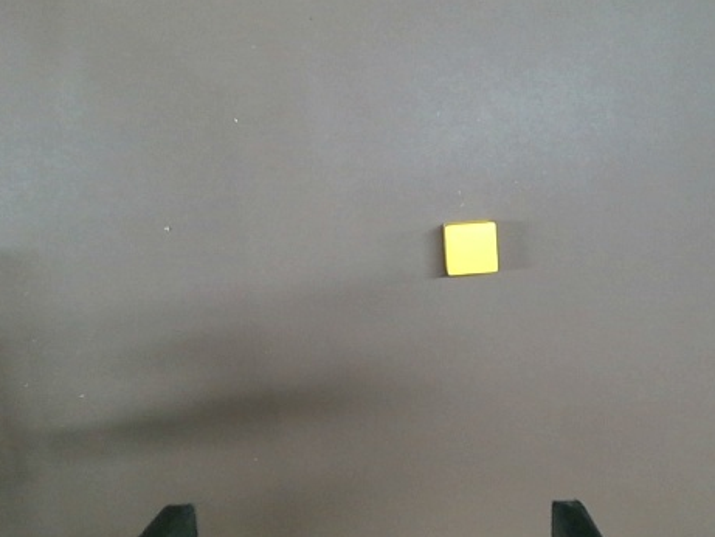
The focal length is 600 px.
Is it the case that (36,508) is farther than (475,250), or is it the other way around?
(36,508)

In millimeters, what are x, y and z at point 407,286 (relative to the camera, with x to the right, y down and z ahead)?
(55, 20, 652)

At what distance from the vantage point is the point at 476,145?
0.625m

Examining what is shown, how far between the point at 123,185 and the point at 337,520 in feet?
1.466

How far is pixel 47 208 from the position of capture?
685 mm

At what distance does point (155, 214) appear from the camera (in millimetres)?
672

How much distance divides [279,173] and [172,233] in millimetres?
135

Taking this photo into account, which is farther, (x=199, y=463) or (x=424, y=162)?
(x=199, y=463)

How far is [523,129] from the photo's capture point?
61.7 centimetres

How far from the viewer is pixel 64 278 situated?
2.275 feet

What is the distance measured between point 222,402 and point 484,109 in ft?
1.419

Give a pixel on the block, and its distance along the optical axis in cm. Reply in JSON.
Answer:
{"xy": [470, 247], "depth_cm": 59.6}

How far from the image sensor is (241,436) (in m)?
0.696

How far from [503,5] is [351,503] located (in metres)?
0.569

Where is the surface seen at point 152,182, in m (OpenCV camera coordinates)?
(-0.217, -0.091, 0.668)

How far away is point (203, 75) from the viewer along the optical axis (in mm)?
647

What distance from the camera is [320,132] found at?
2.104 ft
